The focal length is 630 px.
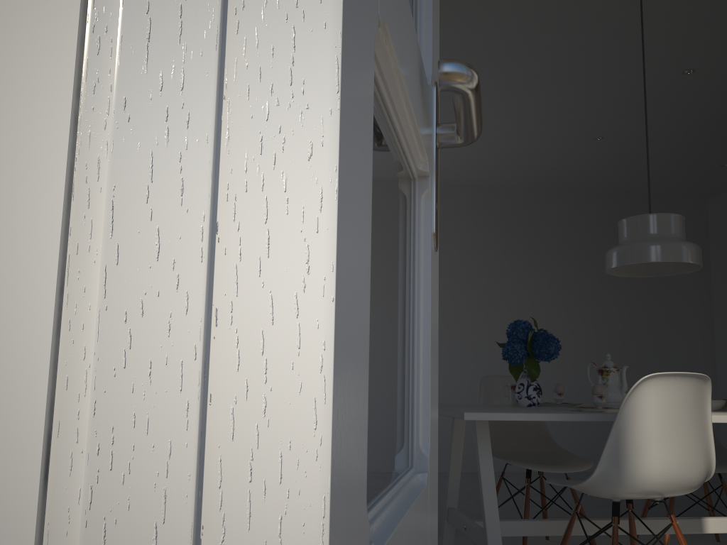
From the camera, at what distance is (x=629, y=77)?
3.73 metres

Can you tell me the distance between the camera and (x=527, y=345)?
248cm

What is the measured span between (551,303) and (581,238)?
687 mm

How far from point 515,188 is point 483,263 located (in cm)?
79

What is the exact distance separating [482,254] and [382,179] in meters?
1.13

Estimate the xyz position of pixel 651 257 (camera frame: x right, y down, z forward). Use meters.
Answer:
(1.15, -0.16, 2.51)

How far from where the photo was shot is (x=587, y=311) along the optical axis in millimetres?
5788

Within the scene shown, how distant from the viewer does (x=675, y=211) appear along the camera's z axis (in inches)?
238

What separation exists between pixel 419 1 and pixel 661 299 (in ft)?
19.2

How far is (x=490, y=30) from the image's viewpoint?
3258 mm

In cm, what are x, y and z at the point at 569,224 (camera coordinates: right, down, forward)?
(193, -68, 588)

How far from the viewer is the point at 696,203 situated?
6.09 m

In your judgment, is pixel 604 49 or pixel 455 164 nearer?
pixel 604 49

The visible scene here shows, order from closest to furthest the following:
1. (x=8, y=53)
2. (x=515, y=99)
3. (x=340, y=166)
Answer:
(x=8, y=53) → (x=340, y=166) → (x=515, y=99)

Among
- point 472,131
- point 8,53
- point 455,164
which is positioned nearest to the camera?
point 8,53

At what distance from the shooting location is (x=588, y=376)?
268 centimetres

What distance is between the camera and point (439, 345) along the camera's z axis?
5.55 meters

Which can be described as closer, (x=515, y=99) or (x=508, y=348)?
(x=508, y=348)

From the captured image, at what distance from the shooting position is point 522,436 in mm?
3120

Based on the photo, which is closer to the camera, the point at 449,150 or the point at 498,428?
the point at 498,428

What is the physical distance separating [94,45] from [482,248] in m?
5.68

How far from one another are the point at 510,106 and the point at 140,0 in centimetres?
427

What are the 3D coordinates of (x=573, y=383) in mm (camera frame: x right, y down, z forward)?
(1894, 781, 5681)
